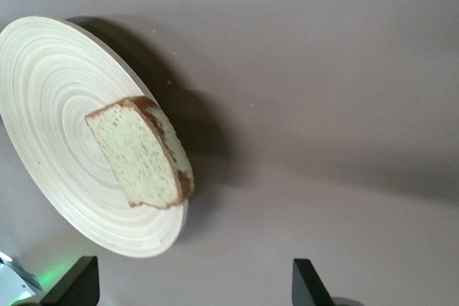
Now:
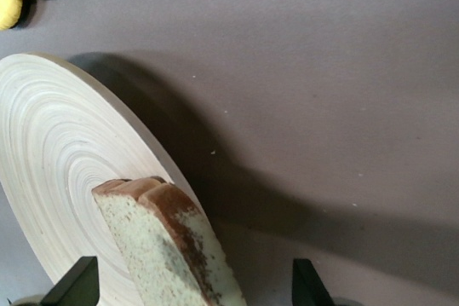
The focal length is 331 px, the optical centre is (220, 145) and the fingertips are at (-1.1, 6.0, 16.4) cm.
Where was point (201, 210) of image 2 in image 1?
[160, 109]
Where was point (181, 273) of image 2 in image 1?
[151, 145]
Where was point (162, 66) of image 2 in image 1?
[132, 24]
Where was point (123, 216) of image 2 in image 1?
[110, 125]
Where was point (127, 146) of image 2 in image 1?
[111, 79]
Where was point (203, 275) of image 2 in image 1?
[163, 141]
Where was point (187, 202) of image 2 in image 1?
[152, 103]
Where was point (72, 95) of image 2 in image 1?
[70, 45]
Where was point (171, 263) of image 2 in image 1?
[144, 141]
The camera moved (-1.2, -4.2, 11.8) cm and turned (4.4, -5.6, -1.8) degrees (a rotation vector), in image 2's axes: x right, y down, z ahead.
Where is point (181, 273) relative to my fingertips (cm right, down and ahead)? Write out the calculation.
Match in image 1: (151, 145)
Lens distortion: small
With the camera's turn undone = (151, 145) rotated by (-4.4, 5.6, 1.8) degrees = (184, 169)
Disparity in y = 169 − 273 = -104 px
Pixels from centre = 169 − 145 = 24 px
Depth = (focal length × move down − pixels from centre × move ahead) / disparity = (331 × (-4.2) − 24 × 11.8) / (-104) = (-1390.2 − 283.2) / (-104) = -1673.4 / (-104) = 16.1 cm
Right of the camera = (x − centre x) × depth / focal length = (181 − 220) × 16.1 / 331 = -1.9 cm
Down from the camera = (y − centre y) × depth / focal length = (273 − 145) × 16.1 / 331 = 6.2 cm
Offset = (right, down, depth) − fingertips = (-1.9, 6.2, 16.1) − (-1.1, 6.0, 16.4) = (-0.8, 0.2, -0.3) cm
Would the fingertips close on that exact spot? yes
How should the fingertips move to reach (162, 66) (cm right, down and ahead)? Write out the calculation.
Match in image 1: (132, 24)
Lens distortion: small
With the camera's turn undone = (132, 24) rotated by (-4.4, 5.6, 1.8) degrees = (171, 52)
Disparity in y = 52 − 66 = -14 px
Pixels from centre = 52 − 145 = -93 px
Depth = (focal length × move down − pixels from centre × move ahead) / disparity = (331 × (-4.2) − (-93) × 11.8) / (-14) = (-1390.2 − (-1097.4)) / (-14) = -292.8 / (-14) = 20.9 cm
Right of the camera = (x − centre x) × depth / focal length = (162 − 220) × 20.9 / 331 = -3.7 cm
Down from the camera = (y − centre y) × depth / focal length = (66 − 145) × 20.9 / 331 = -5.0 cm
Offset = (right, down, depth) − fingertips = (-3.7, -5.0, 20.9) − (-1.1, 6.0, 16.4) = (-2.6, -11.0, 4.5) cm
Would the fingertips close on that exact spot? no
